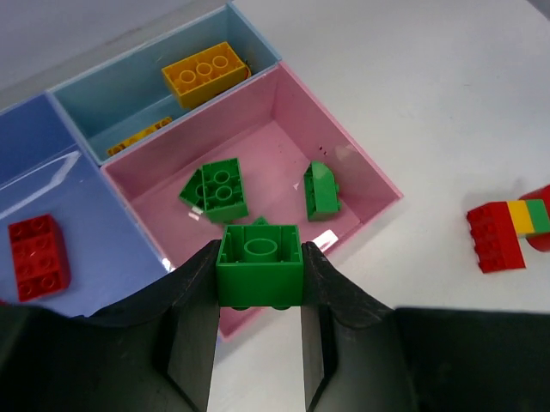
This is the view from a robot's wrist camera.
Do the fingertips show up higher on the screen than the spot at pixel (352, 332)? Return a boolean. true
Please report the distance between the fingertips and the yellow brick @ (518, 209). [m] about 0.285 m
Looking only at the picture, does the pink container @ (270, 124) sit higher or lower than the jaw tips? higher
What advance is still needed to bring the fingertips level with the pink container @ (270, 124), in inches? about 7.9 in
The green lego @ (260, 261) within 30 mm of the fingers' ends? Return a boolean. true
